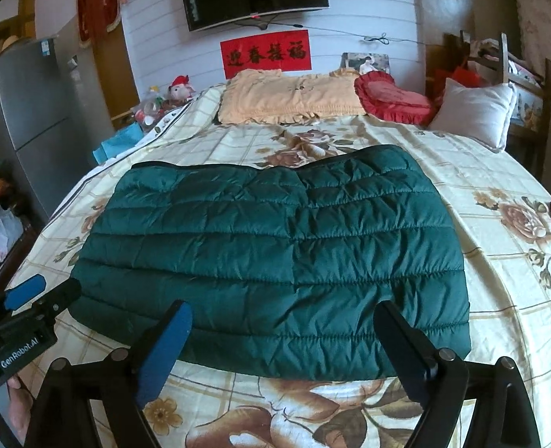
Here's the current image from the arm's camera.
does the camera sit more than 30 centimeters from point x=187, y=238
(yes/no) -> No
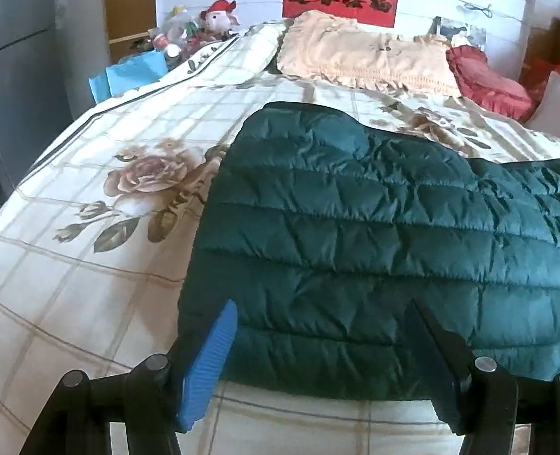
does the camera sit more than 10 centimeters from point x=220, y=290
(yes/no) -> Yes
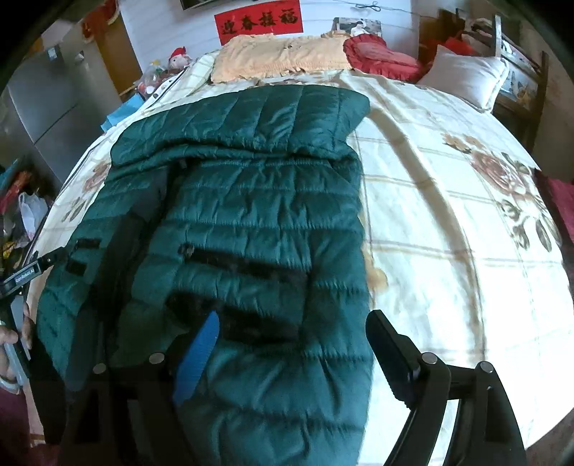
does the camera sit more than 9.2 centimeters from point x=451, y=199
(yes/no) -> Yes
